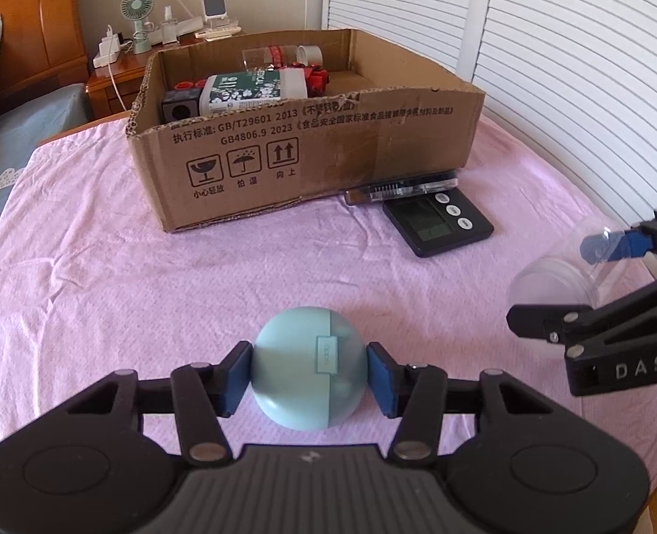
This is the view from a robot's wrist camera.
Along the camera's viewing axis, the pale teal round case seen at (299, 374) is 134 mm out.
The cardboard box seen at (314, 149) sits 212 mm from the camera.
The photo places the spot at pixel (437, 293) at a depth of 198 mm.
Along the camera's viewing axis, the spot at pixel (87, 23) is 701 mm out.
